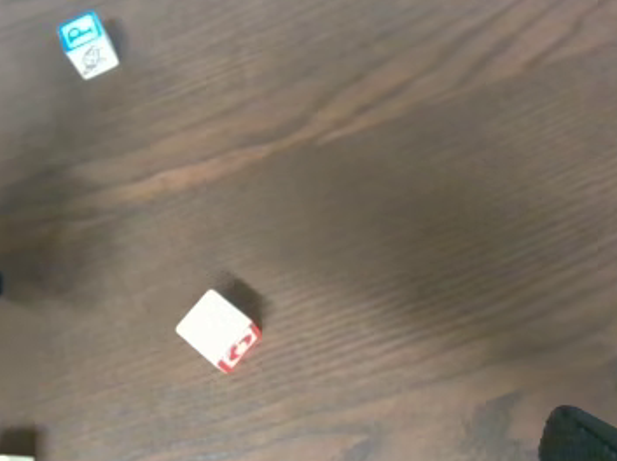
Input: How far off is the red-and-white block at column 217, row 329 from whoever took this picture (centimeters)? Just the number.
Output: 30.0
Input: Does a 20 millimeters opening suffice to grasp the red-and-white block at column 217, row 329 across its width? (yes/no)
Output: no
